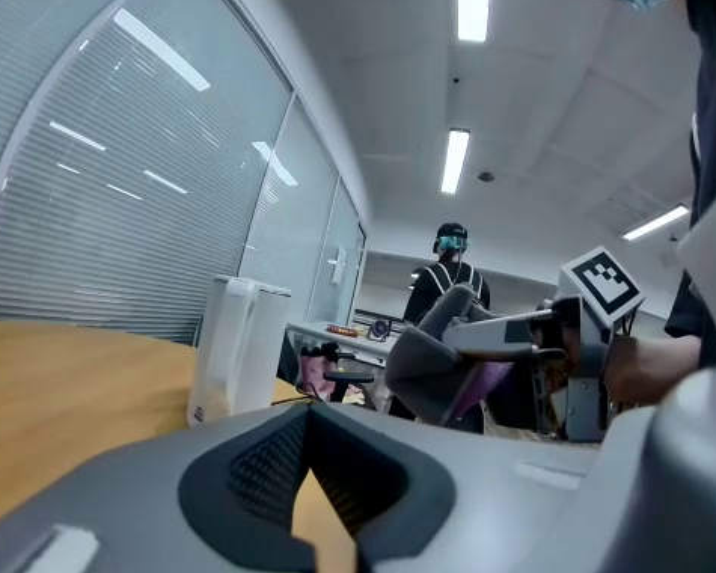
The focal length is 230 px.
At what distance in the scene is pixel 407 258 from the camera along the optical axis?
475.1 centimetres

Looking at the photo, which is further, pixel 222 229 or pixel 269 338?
pixel 222 229

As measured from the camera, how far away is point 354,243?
11.875ft

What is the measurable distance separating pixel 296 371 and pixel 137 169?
128.6cm

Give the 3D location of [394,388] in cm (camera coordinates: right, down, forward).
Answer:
(3.8, 10.0, 21.6)

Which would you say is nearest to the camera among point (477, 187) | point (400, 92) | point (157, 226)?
point (157, 226)

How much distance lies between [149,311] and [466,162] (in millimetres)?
4167

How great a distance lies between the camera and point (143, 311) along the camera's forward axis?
0.64m

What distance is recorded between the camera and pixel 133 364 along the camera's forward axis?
364 millimetres

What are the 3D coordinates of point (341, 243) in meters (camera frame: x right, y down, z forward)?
(-0.207, -0.561, 2.941)

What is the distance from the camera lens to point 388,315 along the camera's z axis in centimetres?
512.1

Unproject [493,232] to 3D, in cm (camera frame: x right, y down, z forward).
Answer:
(273.6, -106.5, 435.6)

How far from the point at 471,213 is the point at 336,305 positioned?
3329mm

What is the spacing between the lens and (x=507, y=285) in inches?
187.90

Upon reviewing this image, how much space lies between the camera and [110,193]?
445 millimetres

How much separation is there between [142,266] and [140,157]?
0.40 m

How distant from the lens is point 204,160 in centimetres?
79.2

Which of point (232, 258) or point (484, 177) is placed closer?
point (232, 258)

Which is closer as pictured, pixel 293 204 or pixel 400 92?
pixel 293 204

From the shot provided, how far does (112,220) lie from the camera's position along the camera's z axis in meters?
0.47

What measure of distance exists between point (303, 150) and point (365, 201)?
7.414 feet

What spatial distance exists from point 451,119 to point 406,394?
3.47m

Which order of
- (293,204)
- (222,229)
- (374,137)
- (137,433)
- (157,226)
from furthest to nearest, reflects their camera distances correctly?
(374,137), (293,204), (222,229), (157,226), (137,433)
